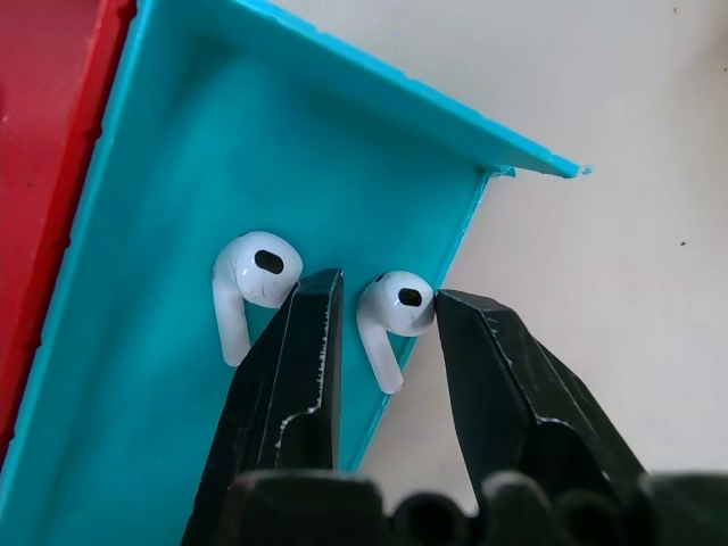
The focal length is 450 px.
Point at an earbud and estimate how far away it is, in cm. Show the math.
Pixel: (258, 267)
Edges: (218, 325), (279, 237)
Size in the image = sqrt((279 - 218)^2 + (325 - 237)^2) = 107 px
Real size ≈ 2.4 cm
Distance from the camera = focal length * real size / size in the image = 450 * 2.4 / 107 = 10.1 cm
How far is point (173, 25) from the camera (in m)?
0.069
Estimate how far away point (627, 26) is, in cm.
11.2
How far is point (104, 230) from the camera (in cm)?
7.8
